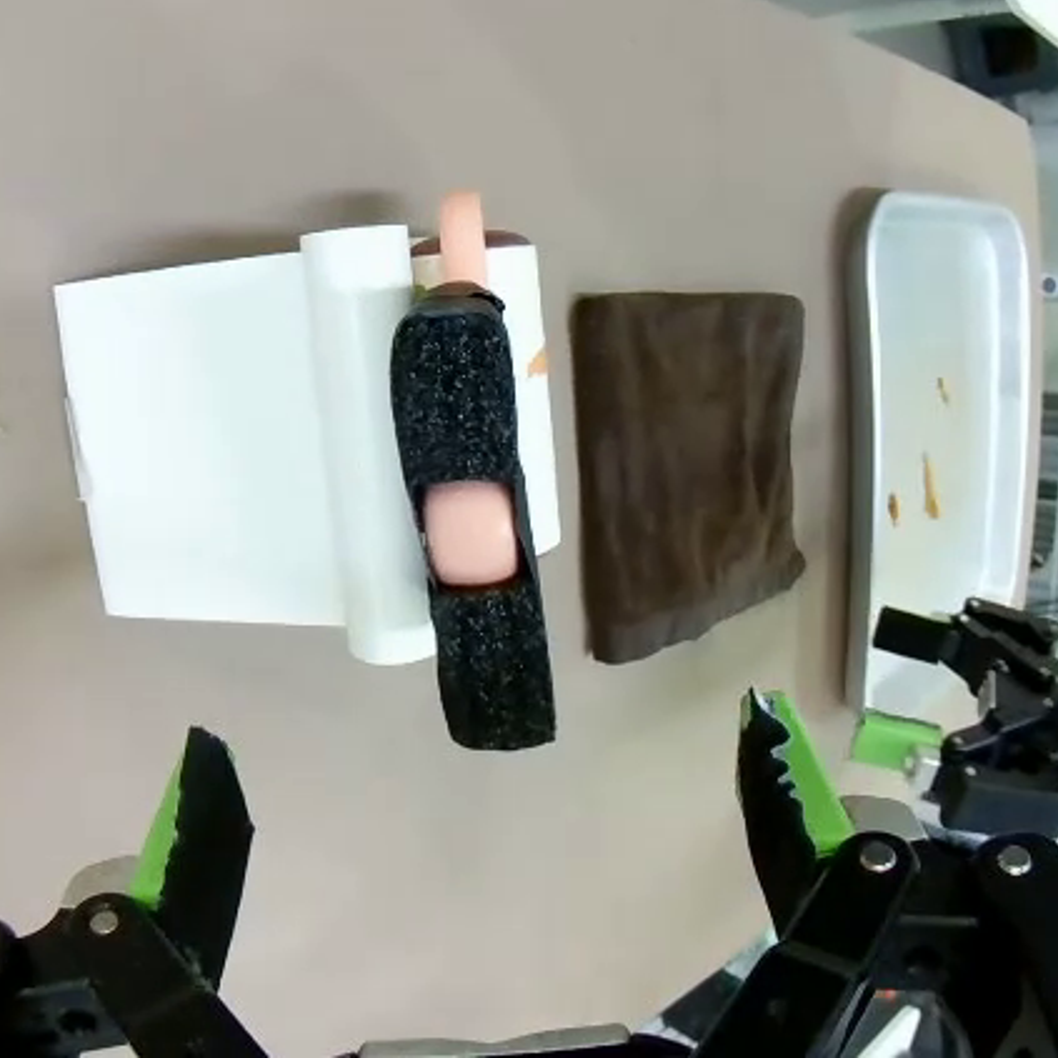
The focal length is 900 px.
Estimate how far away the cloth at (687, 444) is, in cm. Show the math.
Real size ≈ 16.3 cm
Endpoints: (686, 295), (689, 638)
Size in the image = √((689 - 686)² + (638 - 295)²) = 343 px
Distance = focal length × real size / size in the image = 900 × 16.3 / 343 = 42.8 cm
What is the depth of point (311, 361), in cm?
22.2
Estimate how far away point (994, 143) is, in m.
0.636
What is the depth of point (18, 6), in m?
0.224
